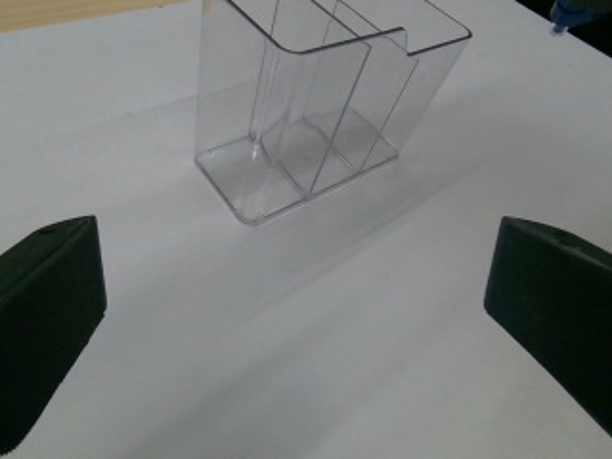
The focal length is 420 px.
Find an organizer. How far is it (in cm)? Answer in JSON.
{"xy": [322, 71], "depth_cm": 15.7}
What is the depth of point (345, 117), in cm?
19.4
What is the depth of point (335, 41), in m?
0.223
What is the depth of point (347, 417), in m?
0.175
